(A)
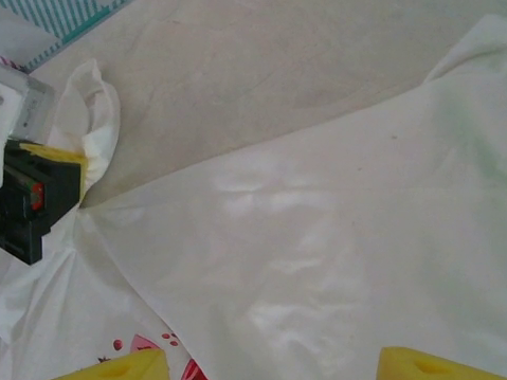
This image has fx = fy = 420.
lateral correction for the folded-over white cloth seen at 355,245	right
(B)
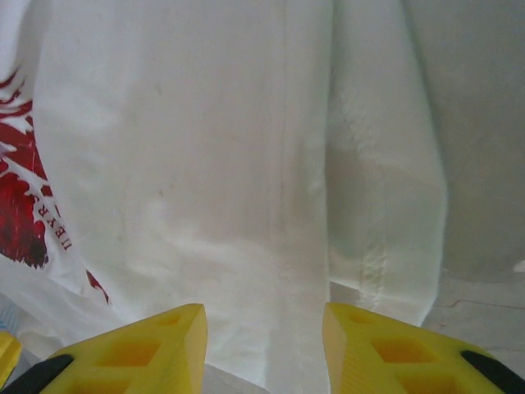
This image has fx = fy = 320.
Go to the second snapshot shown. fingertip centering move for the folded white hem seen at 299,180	right 0.012 metres, up 0.030 metres
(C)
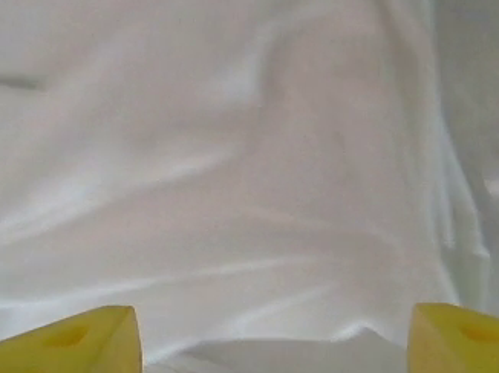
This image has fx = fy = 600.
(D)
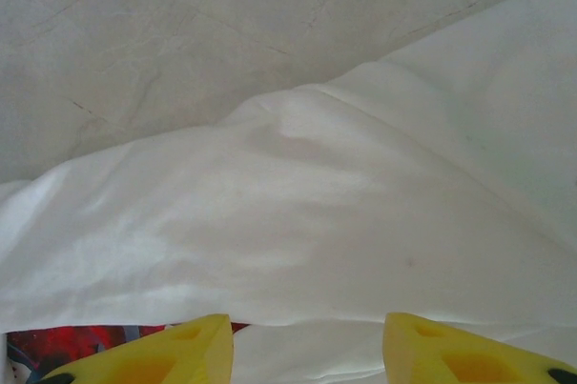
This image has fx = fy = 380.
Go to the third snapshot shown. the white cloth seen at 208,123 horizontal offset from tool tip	left 0.017 metres
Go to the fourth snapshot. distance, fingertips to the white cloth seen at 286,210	0.089 metres
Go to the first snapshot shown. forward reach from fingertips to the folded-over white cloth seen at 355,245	0.144 metres
